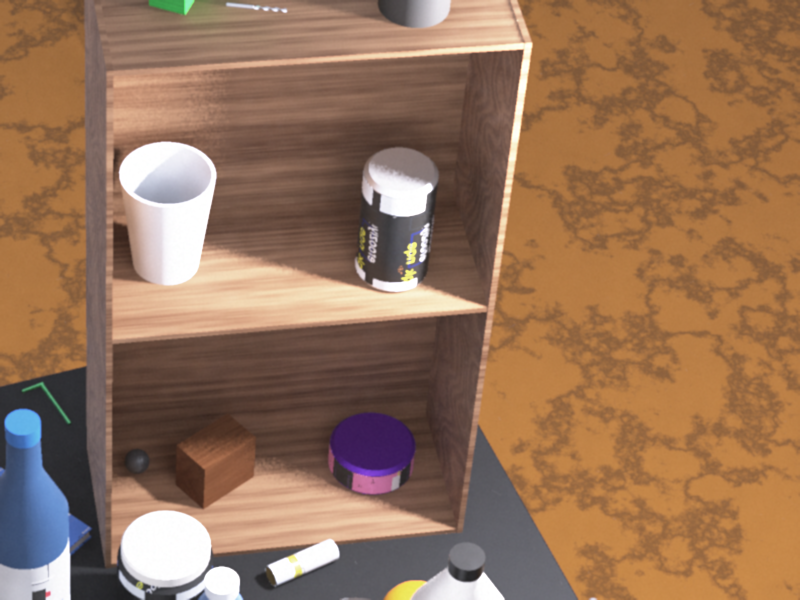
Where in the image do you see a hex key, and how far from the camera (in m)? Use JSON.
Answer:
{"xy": [50, 397], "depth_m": 2.783}

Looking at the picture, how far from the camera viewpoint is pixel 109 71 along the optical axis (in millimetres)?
2201

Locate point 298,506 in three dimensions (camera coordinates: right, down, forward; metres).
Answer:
(-0.099, 0.202, 2.703)

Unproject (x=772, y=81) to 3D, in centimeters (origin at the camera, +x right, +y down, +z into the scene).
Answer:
(58.7, -34.4, 434.8)

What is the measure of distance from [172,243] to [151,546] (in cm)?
29.5

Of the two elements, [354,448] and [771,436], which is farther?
[771,436]

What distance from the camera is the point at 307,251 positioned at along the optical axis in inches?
99.04

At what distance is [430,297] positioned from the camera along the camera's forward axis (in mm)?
2485

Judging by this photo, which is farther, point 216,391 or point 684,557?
point 684,557

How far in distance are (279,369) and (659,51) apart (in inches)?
71.08

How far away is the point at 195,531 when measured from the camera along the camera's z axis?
2.544 meters

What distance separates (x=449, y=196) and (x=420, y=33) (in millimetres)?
341

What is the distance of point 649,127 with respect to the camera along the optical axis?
4.246 meters

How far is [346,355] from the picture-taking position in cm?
272.1

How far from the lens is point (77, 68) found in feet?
13.917

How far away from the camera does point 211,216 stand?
2.539 metres

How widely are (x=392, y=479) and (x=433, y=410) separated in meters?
0.096

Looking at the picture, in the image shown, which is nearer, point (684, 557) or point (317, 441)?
point (317, 441)

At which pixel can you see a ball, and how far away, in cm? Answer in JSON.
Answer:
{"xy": [136, 461], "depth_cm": 269.9}
